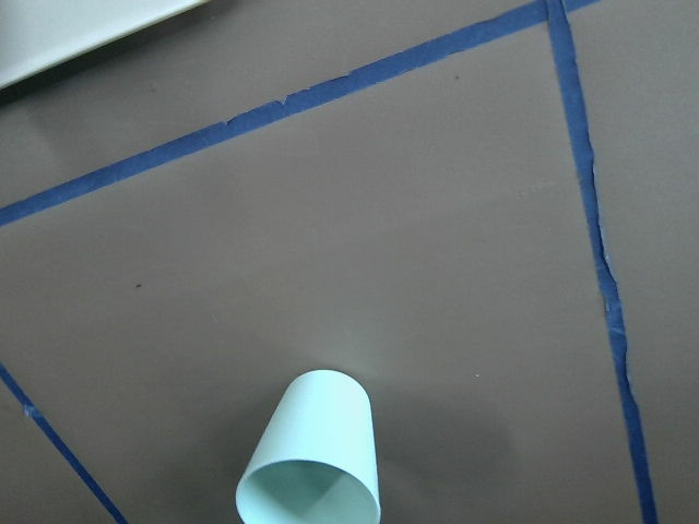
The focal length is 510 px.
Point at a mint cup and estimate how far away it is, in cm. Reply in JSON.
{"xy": [309, 474], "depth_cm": 32.1}
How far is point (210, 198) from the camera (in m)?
0.285
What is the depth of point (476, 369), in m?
0.317
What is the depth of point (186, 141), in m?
0.273
